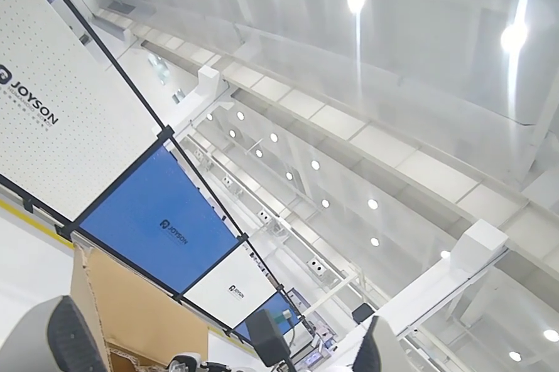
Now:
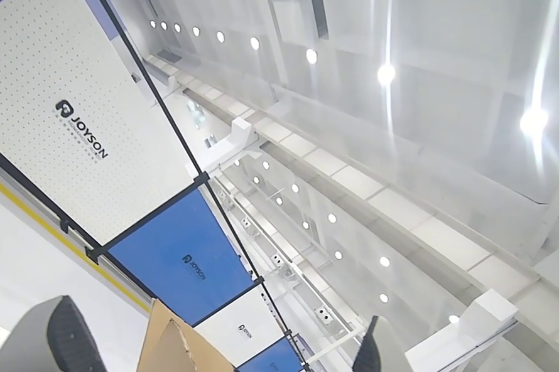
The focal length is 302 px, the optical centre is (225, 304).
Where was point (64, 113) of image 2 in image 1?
[2, 80]
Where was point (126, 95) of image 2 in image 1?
[67, 48]
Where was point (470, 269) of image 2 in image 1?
[458, 201]
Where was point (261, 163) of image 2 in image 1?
[235, 114]
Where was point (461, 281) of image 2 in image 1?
[451, 214]
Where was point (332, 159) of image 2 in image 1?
[309, 100]
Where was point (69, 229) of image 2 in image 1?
[34, 208]
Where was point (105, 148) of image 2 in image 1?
[54, 112]
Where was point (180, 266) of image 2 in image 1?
[159, 233]
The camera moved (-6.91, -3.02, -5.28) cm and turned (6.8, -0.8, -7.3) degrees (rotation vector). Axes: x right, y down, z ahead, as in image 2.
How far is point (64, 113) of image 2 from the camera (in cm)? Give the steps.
Match in image 1: (2, 80)
Lens distortion: too large to triangulate
Depth ≈ 177.7 cm
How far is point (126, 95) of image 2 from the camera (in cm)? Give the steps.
Match in image 1: (67, 48)
Lens distortion: too large to triangulate
Depth ≈ 183.5 cm
